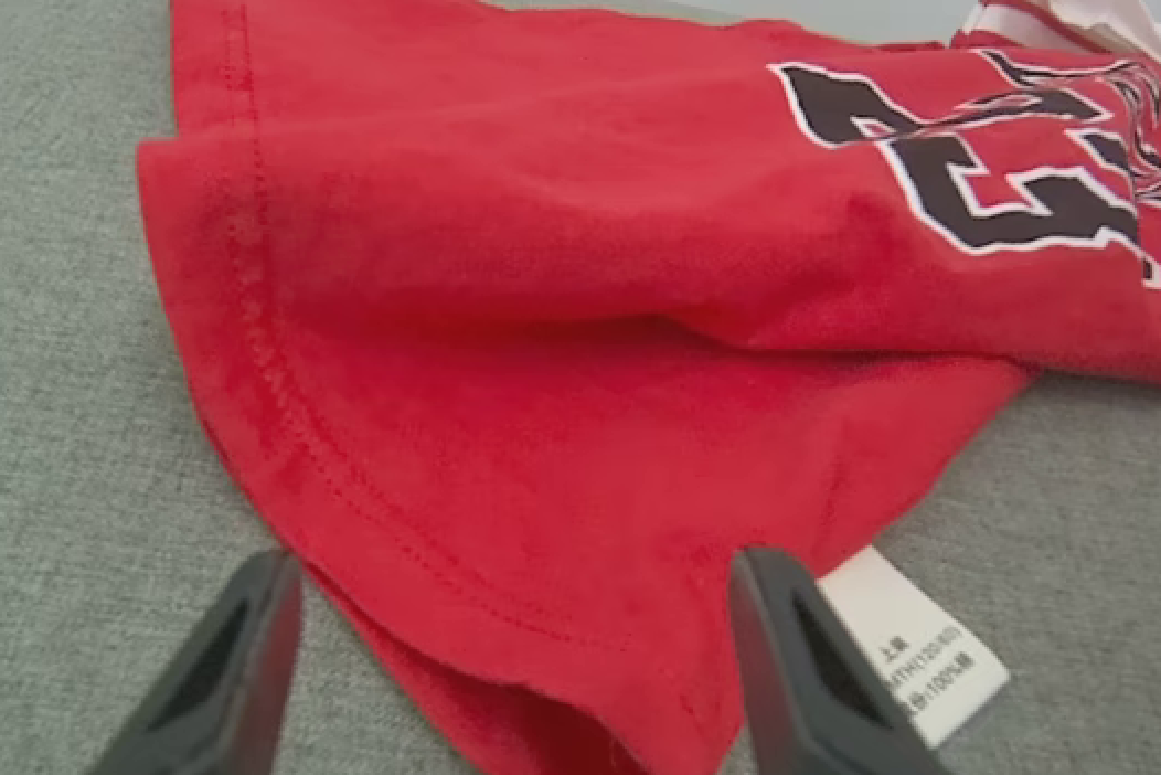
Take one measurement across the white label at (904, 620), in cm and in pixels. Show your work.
True span ≈ 3.1 cm
Opposite edges: (856, 553), (972, 714)
Apparent span = sqrt((972 - 856)^2 + (714 - 553)^2) = 198 px
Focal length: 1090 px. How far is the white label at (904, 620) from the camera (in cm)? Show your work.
Distance from the camera = focal length * true span / apparent span = 1090 * 3.1 / 198 = 17.1 cm
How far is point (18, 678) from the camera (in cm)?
14.7
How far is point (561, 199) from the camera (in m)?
0.178
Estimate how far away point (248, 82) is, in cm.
24.1
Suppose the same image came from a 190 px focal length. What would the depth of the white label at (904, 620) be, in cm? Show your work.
Distance from the camera = focal length * true span / apparent span = 190 * 3.1 / 198 = 3.0 cm
